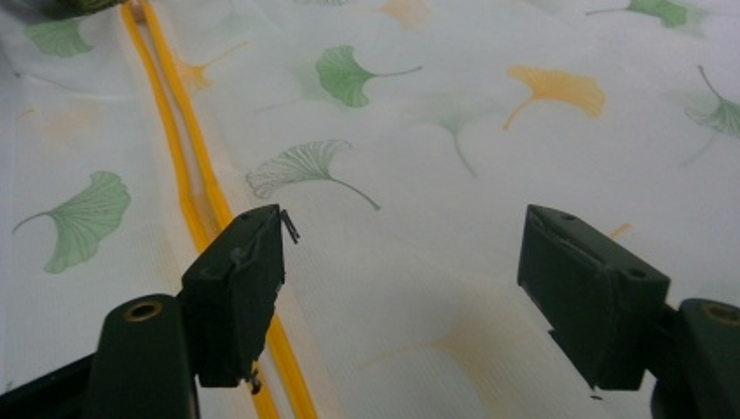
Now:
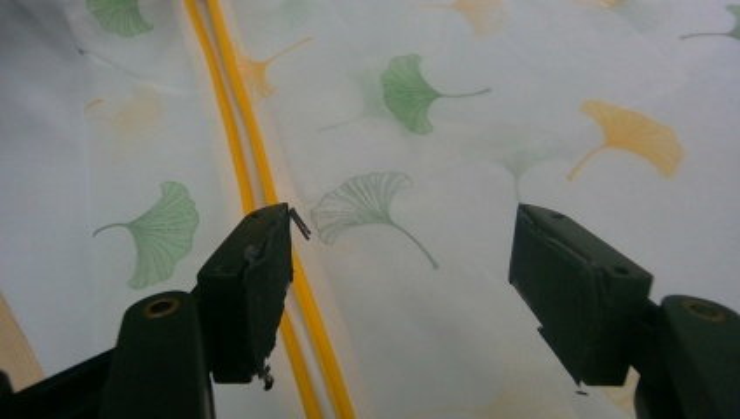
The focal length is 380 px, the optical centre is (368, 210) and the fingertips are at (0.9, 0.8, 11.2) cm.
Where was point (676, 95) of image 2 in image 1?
[591, 54]
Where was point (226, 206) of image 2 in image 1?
[160, 186]
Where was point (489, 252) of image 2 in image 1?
[433, 196]
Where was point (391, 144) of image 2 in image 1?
[328, 116]
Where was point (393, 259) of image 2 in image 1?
[334, 209]
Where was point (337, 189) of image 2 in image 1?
[275, 156]
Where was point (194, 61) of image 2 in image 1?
[133, 70]
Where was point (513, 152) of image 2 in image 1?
[449, 113]
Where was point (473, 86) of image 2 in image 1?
[405, 66]
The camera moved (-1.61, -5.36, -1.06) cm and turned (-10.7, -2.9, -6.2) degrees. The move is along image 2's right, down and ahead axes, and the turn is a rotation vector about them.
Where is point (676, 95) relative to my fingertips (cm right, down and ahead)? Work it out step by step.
Same point in image 1: (591, 54)
Lens distortion: small
With the camera's turn undone = (591, 54) rotated by (10.7, 2.9, 6.2) degrees = (664, -13)
Disparity in y = -13 - 95 = -108 px
Pixels from centre = -13 - 210 = -223 px
Depth = (focal length · move down - pixels from centre · move ahead) / disparity = (380 · (-5.36) - (-223) · (-1.06)) / (-108) = (-2036.8 - 236.38) / (-108) = -2273.18 / (-108) = 21.0 cm
Right of the camera ≈ 17.2 cm
Down from the camera ≈ -6.5 cm
From the fingertips = (right, down, depth) - fingertips = (17.2, -6.5, 21.0) - (0.9, 0.8, 11.2) = (16.3, -7.3, 9.8) cm
Between the fingers? no
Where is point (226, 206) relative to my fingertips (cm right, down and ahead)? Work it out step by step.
Same point in image 1: (160, 186)
Lens distortion: small
With the camera's turn undone = (160, 186) rotated by (10.7, 2.9, 6.2) degrees = (185, 93)
Disparity in y = 93 - 206 = -113 px
Pixels from centre = 93 - 210 = -117 px
Depth = (focal length · move down - pixels from centre · move ahead) / disparity = (380 · (-5.36) - (-117) · (-1.06)) / (-113) = (-2036.8 - 124.02) / (-113) = -2160.82 / (-113) = 19.1 cm
Right of the camera = (x - centre x) · depth / focal length = (226 - 368) · 19.1 / 380 = -7.1 cm
Down from the camera = (y - centre y) · depth / focal length = (206 - 210) · 19.1 / 380 = -0.2 cm
From the fingertips = (right, down, depth) - fingertips = (-7.1, -0.2, 19.1) - (0.9, 0.8, 11.2) = (-8.0, -1.0, 7.9) cm
Between the fingers? no
